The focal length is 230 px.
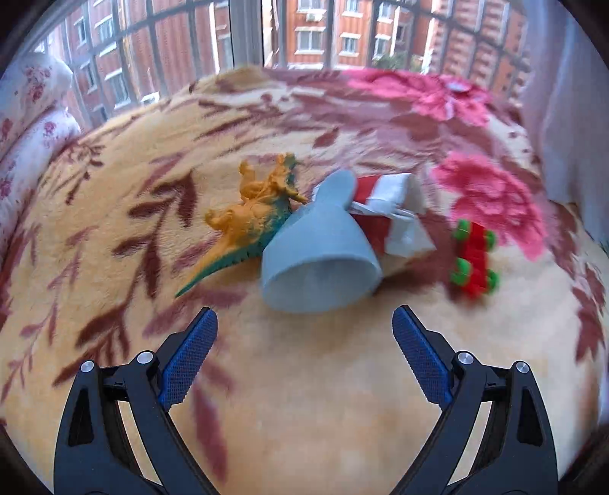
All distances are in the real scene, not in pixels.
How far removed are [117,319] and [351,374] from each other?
162 mm

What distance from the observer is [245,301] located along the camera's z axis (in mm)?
142

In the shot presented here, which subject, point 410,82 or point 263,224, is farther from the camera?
point 410,82

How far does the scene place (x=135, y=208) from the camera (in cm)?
17.3

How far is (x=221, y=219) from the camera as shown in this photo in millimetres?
142

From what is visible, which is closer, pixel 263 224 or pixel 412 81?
pixel 263 224

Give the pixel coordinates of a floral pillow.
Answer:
(24,123)

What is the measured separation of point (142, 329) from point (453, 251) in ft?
0.794

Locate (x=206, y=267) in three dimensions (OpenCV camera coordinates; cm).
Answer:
(-6.2, 1.2, 13.8)

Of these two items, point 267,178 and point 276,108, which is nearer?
point 267,178

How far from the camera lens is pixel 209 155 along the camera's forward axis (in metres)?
0.216

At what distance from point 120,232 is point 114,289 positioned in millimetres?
54

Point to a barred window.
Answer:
(266, 30)

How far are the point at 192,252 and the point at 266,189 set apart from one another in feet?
0.230

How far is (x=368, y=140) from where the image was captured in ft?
0.809

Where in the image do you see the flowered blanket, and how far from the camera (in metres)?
(304, 380), 0.113 metres

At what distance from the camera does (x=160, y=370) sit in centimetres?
6.1

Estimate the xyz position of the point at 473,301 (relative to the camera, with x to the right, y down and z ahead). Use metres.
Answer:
(0.129, 0.042, 0.143)

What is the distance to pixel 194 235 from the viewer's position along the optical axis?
16.3 centimetres

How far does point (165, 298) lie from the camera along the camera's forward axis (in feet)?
0.449

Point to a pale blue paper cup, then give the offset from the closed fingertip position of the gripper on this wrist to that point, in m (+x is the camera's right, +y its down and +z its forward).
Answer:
(319, 251), offset (0.006, -0.033, -0.032)
